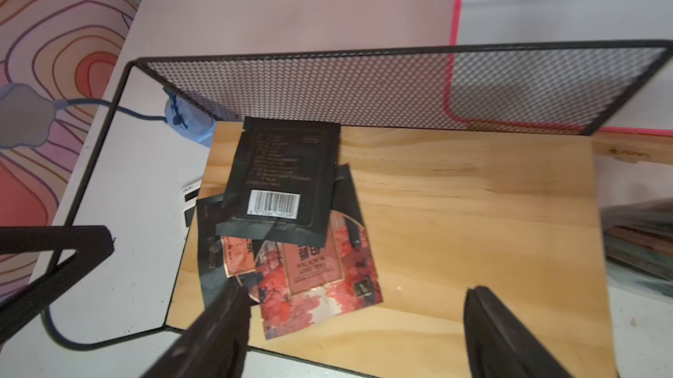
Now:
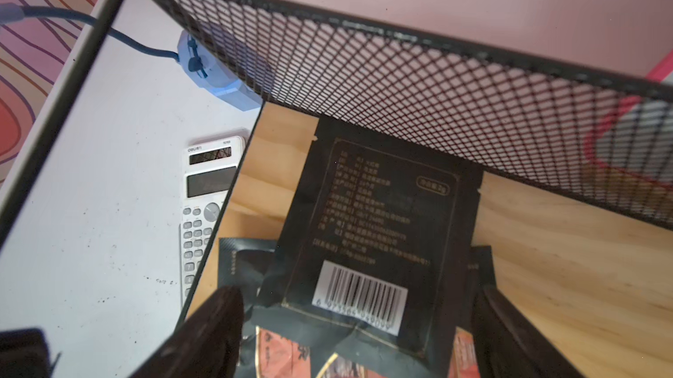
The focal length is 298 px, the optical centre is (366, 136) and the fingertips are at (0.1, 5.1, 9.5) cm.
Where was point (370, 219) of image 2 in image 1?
[277, 164]
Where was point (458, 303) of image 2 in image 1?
[329, 196]
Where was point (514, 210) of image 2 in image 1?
[359, 142]
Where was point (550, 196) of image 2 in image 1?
[377, 129]
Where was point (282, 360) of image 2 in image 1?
[239, 258]
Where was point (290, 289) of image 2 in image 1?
[235, 209]
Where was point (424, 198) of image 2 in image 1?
[306, 147]
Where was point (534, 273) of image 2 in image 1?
[373, 172]
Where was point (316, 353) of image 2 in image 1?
[255, 243]
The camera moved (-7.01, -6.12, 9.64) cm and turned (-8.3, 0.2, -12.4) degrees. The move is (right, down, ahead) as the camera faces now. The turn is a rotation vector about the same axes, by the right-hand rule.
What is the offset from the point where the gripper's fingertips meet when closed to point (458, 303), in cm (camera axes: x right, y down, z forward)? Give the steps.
Same point in image 1: (329, 196)
Lens distortion: small
Corrected for the turn = (329, 196) rotated by (8.3, -0.2, 12.4) degrees = (321, 143)
Disparity in y = 143 − 303 = -160 px
Pixels from centre = 143 − 136 = 7 px
Depth = (focal length × move down − pixels from centre × move ahead) / disparity = (298 × (-6.12) − 7 × 9.64) / (-160) = (-1823.76 − 67.48) / (-160) = -1891.24 / (-160) = 11.8 cm
Right of the camera ≈ 3.7 cm
Down from the camera ≈ 6.2 cm
Offset = (right, down, depth) − fingertips = (3.7, 6.2, 11.8) − (0.1, 5.1, 9.5) = (3.6, 1.1, 2.3) cm
Between the fingers? no
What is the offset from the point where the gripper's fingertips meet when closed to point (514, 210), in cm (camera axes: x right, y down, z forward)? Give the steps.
Same point in image 1: (359, 142)
Lens distortion: small
Corrected for the turn = (359, 142) rotated by (8.3, -0.2, 12.4) degrees = (361, 97)
Disparity in x = 361 − 514 = -153 px
Pixels from centre = 361 − 366 = -5 px
Depth = (focal length × move right − pixels from centre × move ahead) / disparity = (298 × (-7.01) − (-5) × 9.64) / (-153) = (-2088.98 − (-48.2)) / (-153) = -2040.78 / (-153) = 13.3 cm
Right of the camera ≈ 6.6 cm
Down from the camera ≈ 3.1 cm
Offset = (right, down, depth) − fingertips = (6.6, 3.1, 13.3) − (0.1, 5.1, 9.5) = (6.5, -2.0, 3.8) cm
Between the fingers? no
